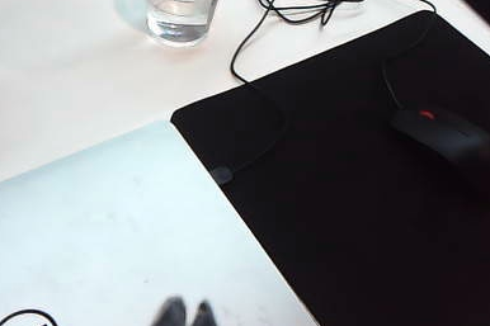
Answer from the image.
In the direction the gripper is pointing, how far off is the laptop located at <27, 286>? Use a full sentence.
Along the tool axis, the laptop located at <27, 286> sits beyond the tool tip by 7.7 inches.
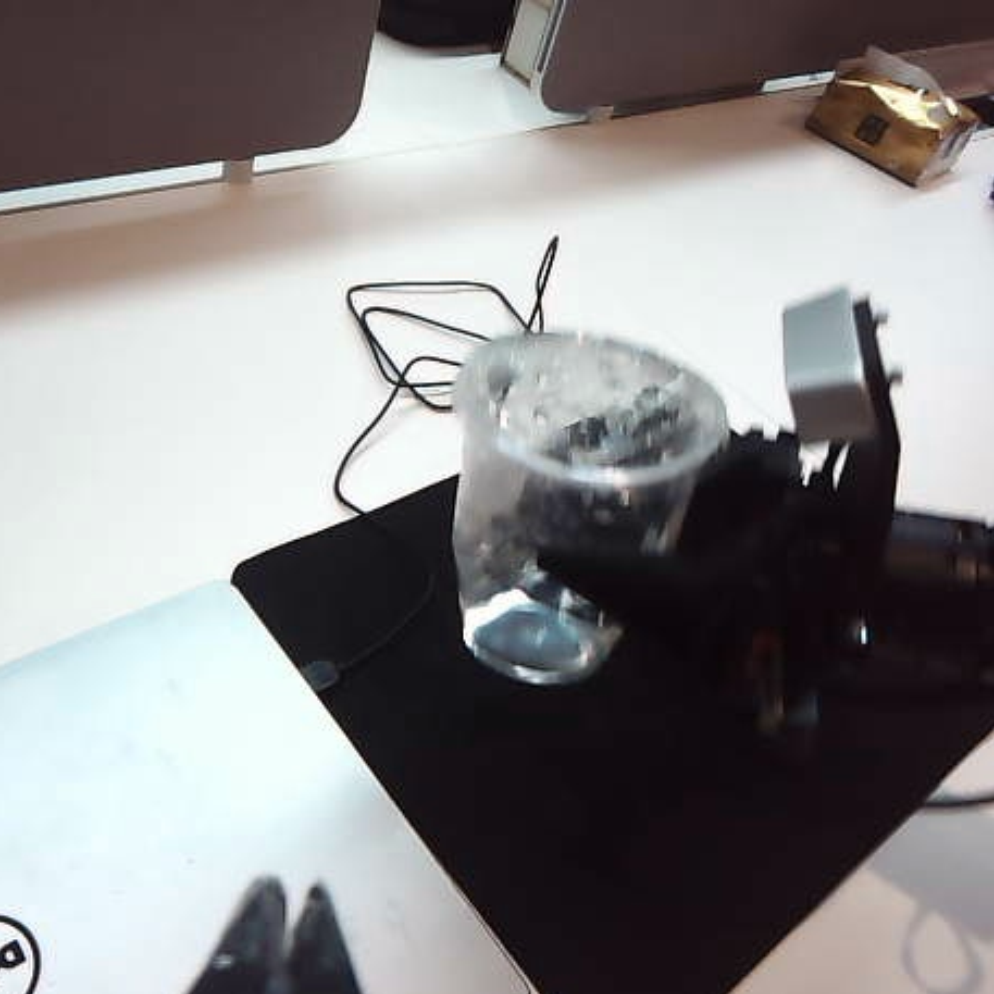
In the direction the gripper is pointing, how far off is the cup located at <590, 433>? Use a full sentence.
Along the tool axis, the cup located at <590, 433> sits beyond the tool tip by 9.6 inches.
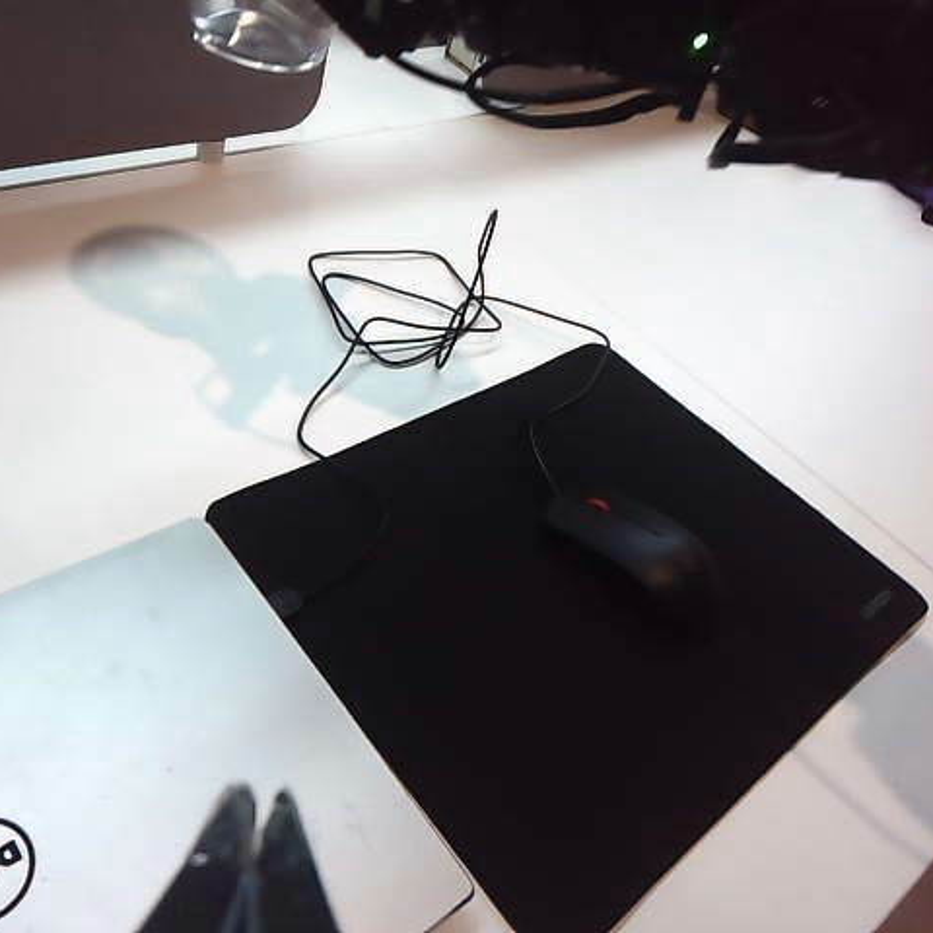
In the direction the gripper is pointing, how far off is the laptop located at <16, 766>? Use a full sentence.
Along the tool axis, the laptop located at <16, 766> sits beyond the tool tip by 7.7 inches.
